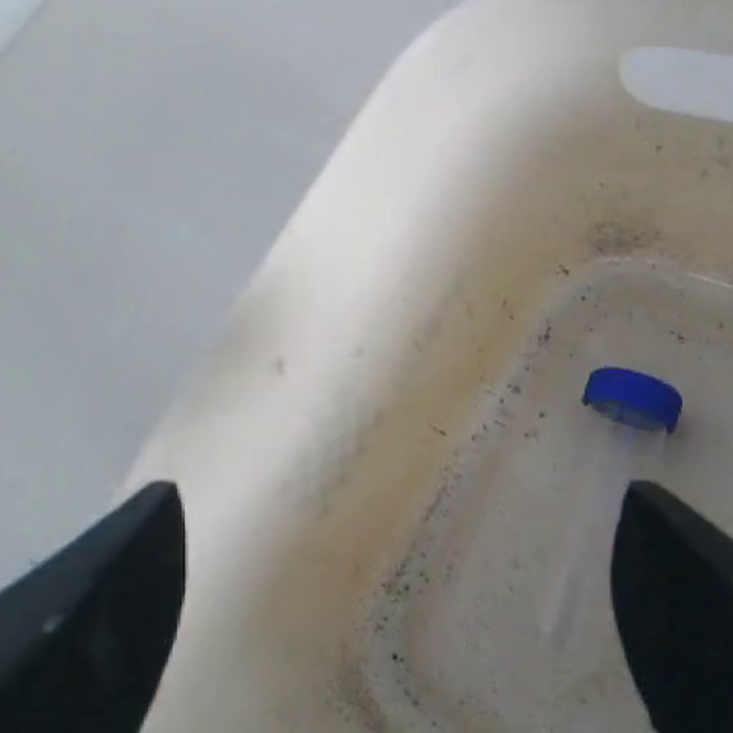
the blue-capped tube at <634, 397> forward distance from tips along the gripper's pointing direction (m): 0.160
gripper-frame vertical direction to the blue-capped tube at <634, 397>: down
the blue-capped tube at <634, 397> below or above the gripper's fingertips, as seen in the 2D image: above
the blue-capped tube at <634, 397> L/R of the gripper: right
